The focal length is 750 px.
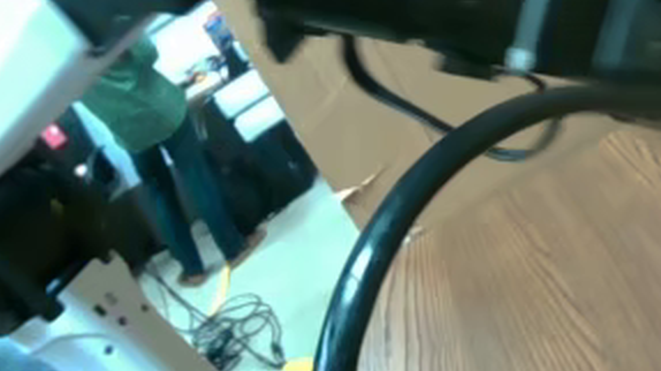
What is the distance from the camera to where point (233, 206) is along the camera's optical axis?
3487 millimetres

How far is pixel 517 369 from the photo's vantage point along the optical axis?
70.3cm

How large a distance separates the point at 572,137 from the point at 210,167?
255.2cm

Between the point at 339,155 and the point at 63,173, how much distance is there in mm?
589

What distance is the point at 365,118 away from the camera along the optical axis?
96.9cm

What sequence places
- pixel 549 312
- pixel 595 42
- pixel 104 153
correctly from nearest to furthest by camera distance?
1. pixel 595 42
2. pixel 549 312
3. pixel 104 153

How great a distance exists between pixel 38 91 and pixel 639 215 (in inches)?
26.54

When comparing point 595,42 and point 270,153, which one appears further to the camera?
point 270,153

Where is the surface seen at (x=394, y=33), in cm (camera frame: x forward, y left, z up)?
(21.4, -1.8, 4.3)

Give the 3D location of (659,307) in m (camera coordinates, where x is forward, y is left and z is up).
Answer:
(0.669, -0.297, -0.110)

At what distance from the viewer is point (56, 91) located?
292 millimetres

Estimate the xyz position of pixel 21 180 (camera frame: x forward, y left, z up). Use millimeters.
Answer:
(407, 168, 2)

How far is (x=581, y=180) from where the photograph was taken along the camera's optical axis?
0.916 metres

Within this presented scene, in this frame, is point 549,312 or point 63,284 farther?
point 549,312

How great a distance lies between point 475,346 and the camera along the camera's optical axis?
0.766m

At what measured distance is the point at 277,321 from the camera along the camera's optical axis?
2.686m

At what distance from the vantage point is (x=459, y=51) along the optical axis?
21.0cm

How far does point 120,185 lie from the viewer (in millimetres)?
3473

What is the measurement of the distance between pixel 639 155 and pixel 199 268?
9.269ft

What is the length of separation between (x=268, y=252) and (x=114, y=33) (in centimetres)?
303.4

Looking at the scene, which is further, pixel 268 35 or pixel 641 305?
pixel 641 305

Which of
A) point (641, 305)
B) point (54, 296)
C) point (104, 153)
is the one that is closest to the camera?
point (54, 296)

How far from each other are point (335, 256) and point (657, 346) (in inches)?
88.43
